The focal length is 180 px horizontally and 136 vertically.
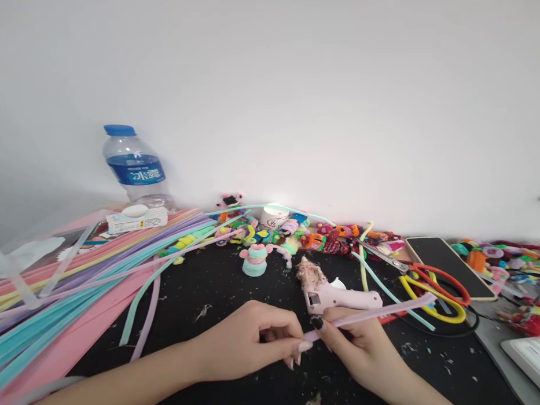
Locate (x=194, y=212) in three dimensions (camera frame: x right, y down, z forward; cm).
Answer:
(-14.9, 2.6, 39.1)

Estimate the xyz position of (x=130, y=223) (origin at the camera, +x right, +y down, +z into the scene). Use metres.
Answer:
(-0.237, 0.049, 0.352)

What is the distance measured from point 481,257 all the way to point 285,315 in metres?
0.444

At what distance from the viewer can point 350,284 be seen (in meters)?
0.299

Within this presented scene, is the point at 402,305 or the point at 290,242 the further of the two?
the point at 290,242

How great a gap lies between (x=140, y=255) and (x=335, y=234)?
32.0cm

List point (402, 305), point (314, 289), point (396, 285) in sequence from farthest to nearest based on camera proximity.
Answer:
point (396, 285)
point (314, 289)
point (402, 305)

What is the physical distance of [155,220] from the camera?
0.348 metres

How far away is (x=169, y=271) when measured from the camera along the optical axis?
31.0 centimetres

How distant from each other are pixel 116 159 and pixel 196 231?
0.618 ft

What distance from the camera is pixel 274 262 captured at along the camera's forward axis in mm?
333

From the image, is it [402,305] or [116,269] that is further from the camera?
[116,269]

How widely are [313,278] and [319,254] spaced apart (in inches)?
3.20

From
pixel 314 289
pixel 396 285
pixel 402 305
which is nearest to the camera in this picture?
pixel 402 305

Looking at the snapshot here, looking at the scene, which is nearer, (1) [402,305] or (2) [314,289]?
(1) [402,305]

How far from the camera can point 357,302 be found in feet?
0.825

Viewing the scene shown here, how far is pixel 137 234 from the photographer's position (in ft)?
1.092

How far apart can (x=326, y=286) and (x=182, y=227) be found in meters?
0.280

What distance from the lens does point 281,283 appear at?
0.296m

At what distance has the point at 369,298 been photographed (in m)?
0.256

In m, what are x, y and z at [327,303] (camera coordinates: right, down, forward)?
(0.083, 0.190, 0.250)

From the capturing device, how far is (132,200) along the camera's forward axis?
37.3cm

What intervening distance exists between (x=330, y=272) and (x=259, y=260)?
5.43 inches
